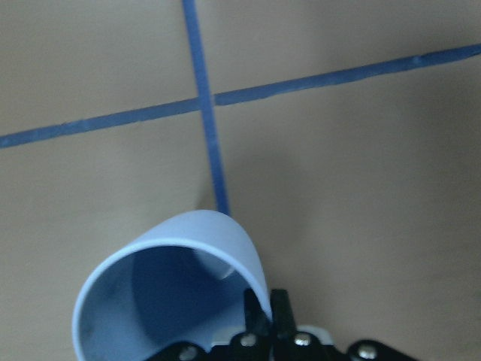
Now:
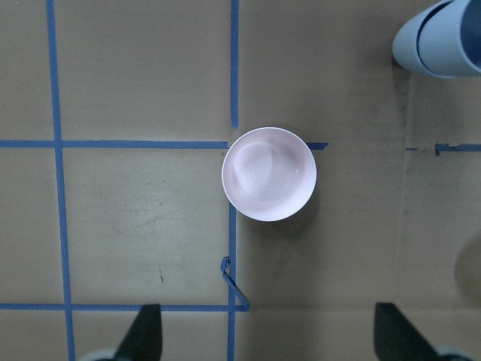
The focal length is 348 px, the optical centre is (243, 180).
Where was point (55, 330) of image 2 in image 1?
out of view
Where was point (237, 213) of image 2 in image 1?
out of view
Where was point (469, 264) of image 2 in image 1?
out of view
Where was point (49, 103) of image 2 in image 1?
out of view
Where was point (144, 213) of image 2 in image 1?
out of view
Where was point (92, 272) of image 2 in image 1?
out of view
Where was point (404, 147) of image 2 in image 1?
out of view
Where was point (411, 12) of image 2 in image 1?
out of view
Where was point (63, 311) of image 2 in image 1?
out of view
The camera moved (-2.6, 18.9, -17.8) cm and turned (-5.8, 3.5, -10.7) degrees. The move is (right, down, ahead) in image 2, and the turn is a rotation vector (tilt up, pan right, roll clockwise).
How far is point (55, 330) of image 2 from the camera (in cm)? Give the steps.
Match in image 1: out of view, so can't triangulate
Estimated depth ≈ 51.2 cm
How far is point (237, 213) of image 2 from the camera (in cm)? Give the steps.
Match in image 1: out of view, so can't triangulate
Estimated depth ≈ 48.9 cm
